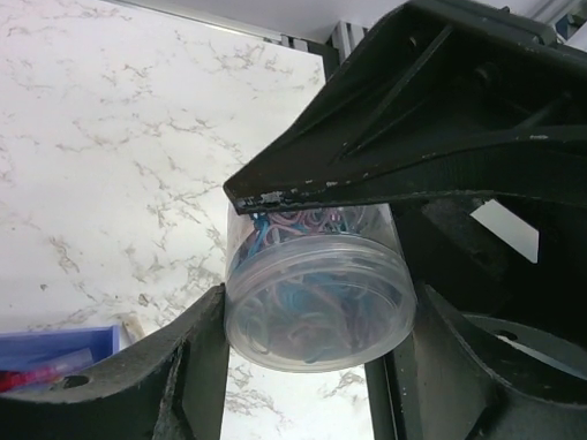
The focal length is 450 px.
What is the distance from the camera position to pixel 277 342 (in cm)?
13.4

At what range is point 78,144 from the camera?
46.8 centimetres

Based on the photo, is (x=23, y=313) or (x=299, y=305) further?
(x=23, y=313)

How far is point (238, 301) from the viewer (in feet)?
0.421

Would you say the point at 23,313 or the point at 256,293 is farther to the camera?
the point at 23,313

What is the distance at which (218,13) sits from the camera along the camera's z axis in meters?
0.656

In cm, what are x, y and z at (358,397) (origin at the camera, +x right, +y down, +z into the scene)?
(6.9, 19.0, 46.9)

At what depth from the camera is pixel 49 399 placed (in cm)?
6.3

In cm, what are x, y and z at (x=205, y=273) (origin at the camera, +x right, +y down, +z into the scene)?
(-8.8, 5.4, 46.2)

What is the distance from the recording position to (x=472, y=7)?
120 millimetres

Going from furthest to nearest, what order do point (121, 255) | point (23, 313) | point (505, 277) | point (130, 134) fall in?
point (130, 134), point (121, 255), point (23, 313), point (505, 277)

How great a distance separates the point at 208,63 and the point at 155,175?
172 millimetres

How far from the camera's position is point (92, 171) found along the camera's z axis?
462 millimetres

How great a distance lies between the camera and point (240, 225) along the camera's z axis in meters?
0.145

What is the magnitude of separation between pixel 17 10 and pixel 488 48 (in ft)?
1.782

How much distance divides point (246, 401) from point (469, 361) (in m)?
0.377

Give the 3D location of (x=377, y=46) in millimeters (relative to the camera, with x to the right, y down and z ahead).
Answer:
(25, -52, 136)

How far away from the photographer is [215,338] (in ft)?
0.409

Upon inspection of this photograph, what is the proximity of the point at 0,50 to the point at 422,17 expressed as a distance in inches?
19.28

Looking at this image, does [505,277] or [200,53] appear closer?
[505,277]

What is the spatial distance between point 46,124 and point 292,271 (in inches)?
16.93

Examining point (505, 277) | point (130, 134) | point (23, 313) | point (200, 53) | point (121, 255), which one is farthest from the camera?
point (200, 53)

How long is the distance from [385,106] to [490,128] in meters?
0.028
